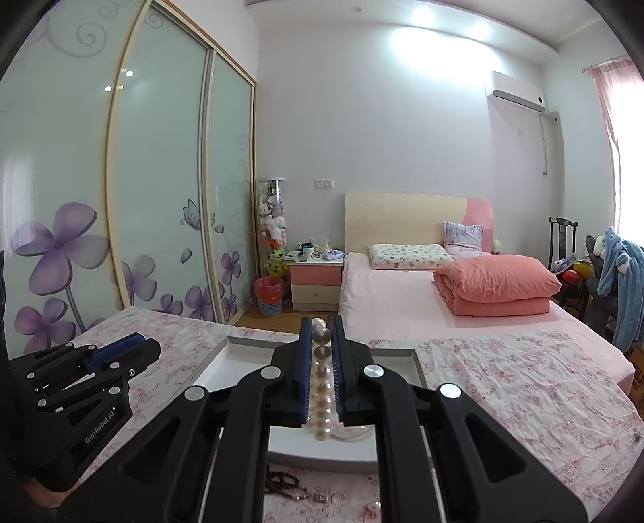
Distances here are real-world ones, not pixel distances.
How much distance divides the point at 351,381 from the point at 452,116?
2668 millimetres

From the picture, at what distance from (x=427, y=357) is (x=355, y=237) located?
188.5 centimetres

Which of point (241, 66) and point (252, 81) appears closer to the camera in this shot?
point (241, 66)

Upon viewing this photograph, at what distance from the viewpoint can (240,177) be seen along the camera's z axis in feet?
6.574

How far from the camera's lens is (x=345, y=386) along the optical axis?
0.070 metres

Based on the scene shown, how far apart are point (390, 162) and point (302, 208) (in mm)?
929

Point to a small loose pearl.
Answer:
(375, 506)

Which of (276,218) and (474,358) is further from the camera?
(276,218)

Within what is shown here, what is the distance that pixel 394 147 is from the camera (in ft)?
6.763

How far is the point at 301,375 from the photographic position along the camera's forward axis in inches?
2.96

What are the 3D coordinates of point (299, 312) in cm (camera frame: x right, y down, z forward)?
(-19.1, 45.1, 214.2)

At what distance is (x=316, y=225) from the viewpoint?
233.0 centimetres

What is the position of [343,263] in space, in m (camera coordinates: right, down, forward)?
(0.180, 0.017, 2.029)

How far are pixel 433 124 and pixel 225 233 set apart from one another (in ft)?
6.982

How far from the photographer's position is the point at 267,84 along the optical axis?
2.031 meters

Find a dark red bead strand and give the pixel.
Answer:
(288, 485)

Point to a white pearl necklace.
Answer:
(322, 392)

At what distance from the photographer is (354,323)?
1122 mm

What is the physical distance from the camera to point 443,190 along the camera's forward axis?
209.2cm

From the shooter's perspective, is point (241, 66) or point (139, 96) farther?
point (241, 66)
